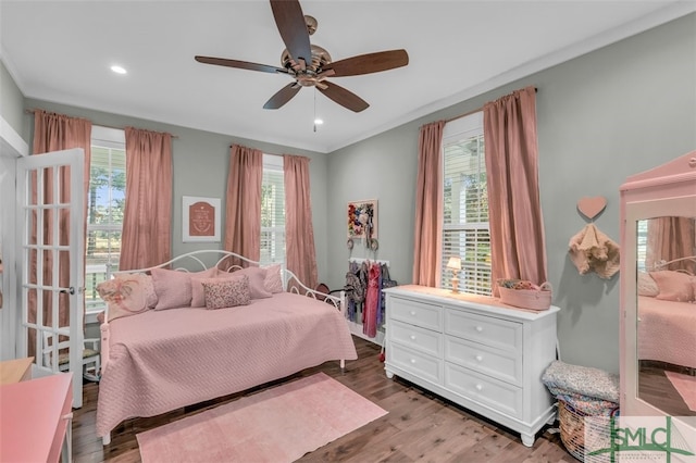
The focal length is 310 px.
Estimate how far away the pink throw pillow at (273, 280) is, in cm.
380.1
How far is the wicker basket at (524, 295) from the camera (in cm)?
224.6
